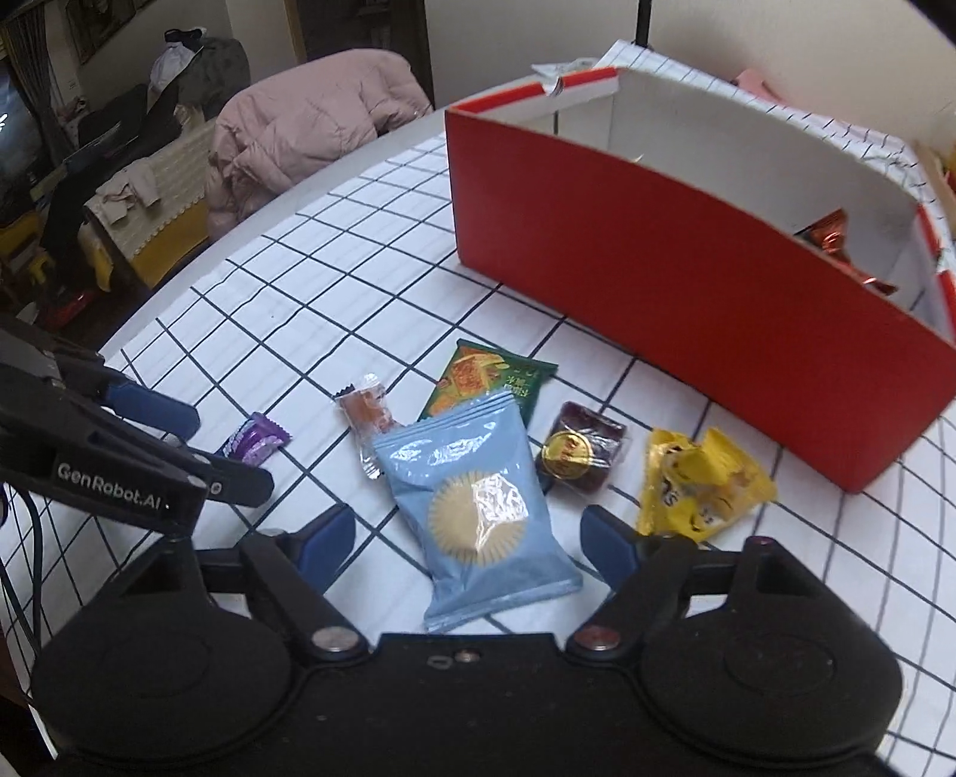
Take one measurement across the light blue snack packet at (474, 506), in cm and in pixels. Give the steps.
True span ~ 8.1 cm
Endpoints: (446, 412), (505, 609)
Span in the image = sqrt((505 - 446)**2 + (609 - 412)**2) = 206 px
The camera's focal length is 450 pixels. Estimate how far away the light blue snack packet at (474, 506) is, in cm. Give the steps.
Depth = focal length * true span / span in the image = 450 * 8.1 / 206 = 17.7 cm
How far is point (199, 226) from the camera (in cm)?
142.6
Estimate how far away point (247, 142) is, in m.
0.790
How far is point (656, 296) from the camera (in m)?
0.190
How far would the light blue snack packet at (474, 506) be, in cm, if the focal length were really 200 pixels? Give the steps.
Depth = focal length * true span / span in the image = 200 * 8.1 / 206 = 7.9 cm
